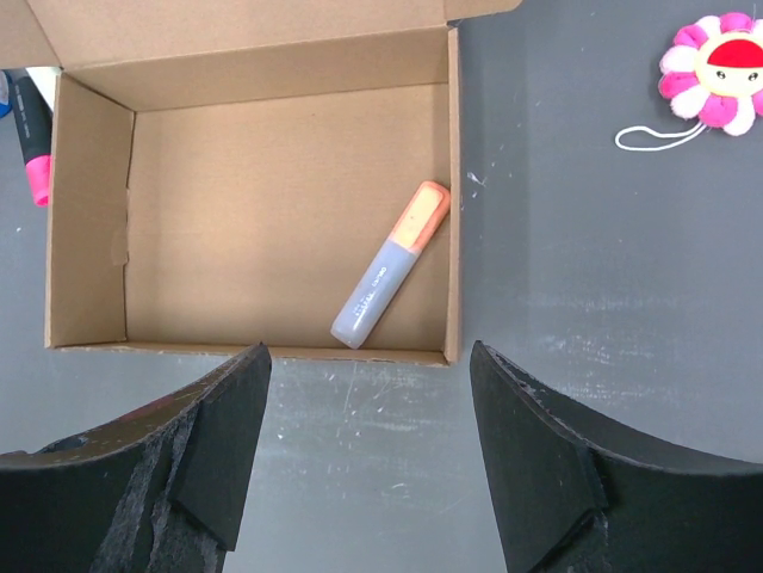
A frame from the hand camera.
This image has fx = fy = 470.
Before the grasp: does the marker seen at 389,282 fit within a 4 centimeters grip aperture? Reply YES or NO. YES
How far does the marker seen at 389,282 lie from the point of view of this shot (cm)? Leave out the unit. 29.4
